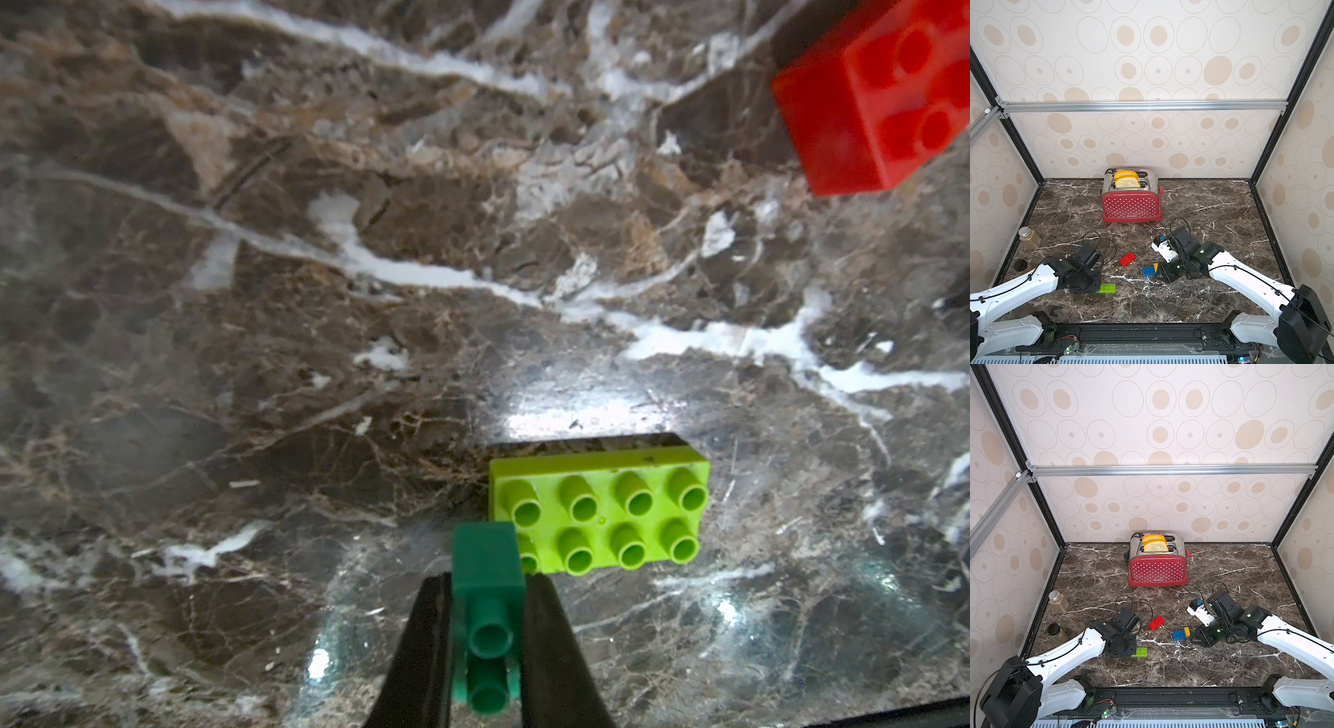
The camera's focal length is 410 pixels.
Q1. Which is closer to the camera if you compare the dark-green brick seen at column 486, row 562 and the point at column 601, row 447? Format: JSON
A1. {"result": "dark-green brick seen at column 486, row 562"}

Q2. Estimate the camera's range to the desk seen at column 161, row 314. Use centimeters. Format: JSON
A2. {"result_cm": 9}

Q3. What distance is there between the point at column 601, row 447 and the dark-green brick seen at column 486, row 562? Use centimeters. Format: JSON
A3. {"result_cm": 5}

Q4. How far from the desk seen at column 161, row 314 is the lime-green brick seen at column 600, row 511? Use centimeters. Format: JSON
A4. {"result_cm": 12}

Q5. Distance of the point at column 3, row 397 relative to the point at column 248, row 613? Use centimeters. Format: JSON
A5. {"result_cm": 8}

Q6. Say the depth of the lime-green brick seen at column 600, row 511. Use centimeters. Format: JSON
A6. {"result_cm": 11}

